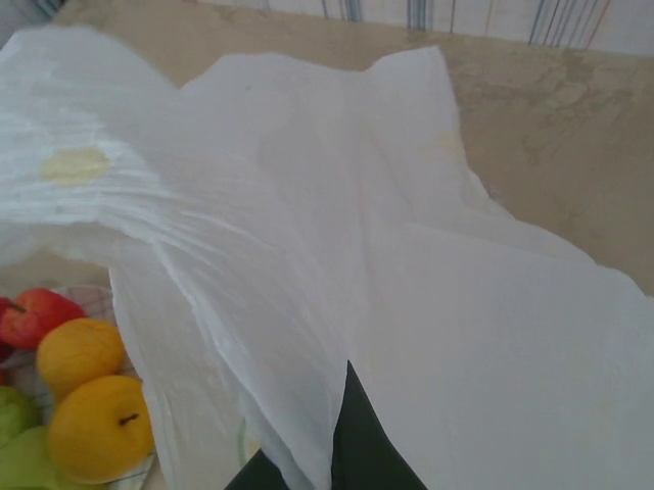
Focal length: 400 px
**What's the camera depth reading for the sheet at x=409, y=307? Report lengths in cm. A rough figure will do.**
32 centimeters

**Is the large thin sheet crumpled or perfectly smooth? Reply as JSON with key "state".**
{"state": "crumpled"}

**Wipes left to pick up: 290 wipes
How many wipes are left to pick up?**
There are 290 wipes left to pick up.

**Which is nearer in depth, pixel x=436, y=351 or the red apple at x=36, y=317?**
Pixel x=436, y=351

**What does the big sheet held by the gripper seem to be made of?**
Thin paper or tissue

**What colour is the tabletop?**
The tabletop is beige-brown.

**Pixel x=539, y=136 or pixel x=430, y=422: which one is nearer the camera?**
Pixel x=430, y=422

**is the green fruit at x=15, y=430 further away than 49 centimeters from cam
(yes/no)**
No

